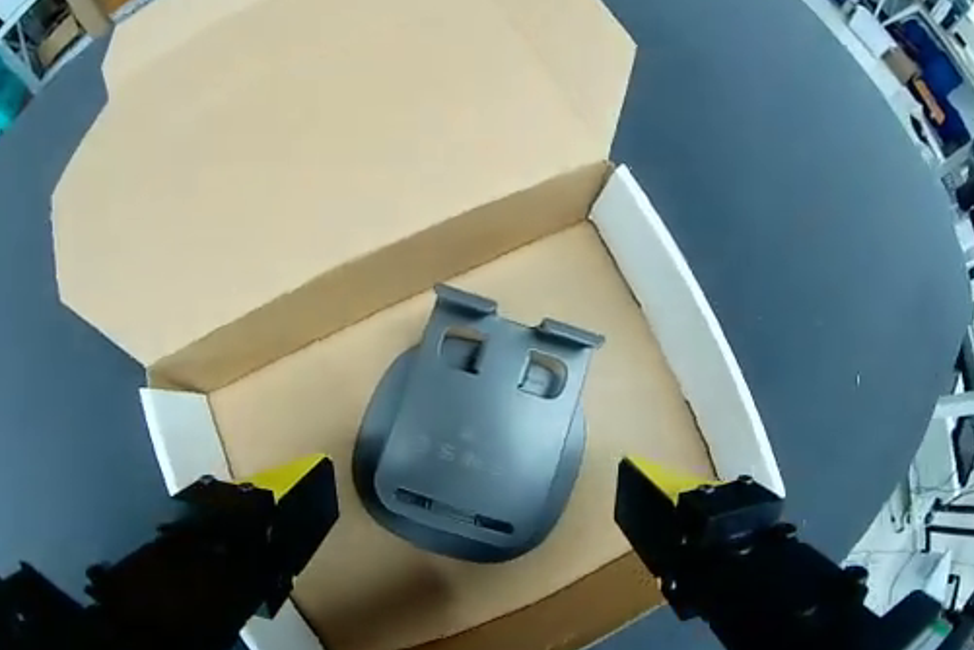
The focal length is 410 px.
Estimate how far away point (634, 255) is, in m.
0.15
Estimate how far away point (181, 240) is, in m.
0.11
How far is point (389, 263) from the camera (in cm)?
12.9
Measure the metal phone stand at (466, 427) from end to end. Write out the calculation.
Real size ~ 8.3 cm
Opposite edges: (371, 397), (582, 464)
Apparent size = sqrt((582 - 371)**2 + (464 - 397)**2) = 221 px
